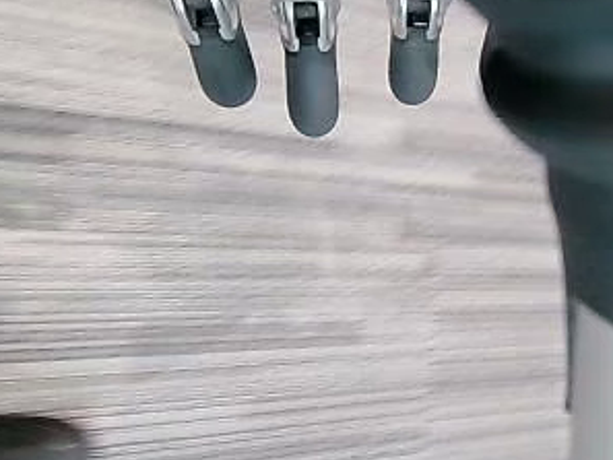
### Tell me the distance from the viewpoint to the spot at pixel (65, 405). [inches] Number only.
21.1

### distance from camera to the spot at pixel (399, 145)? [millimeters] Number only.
636

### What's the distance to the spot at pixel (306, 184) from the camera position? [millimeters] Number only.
600

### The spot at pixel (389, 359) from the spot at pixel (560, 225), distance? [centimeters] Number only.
60.1

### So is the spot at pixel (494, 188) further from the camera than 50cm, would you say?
Yes.

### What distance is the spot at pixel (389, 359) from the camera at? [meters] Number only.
0.650

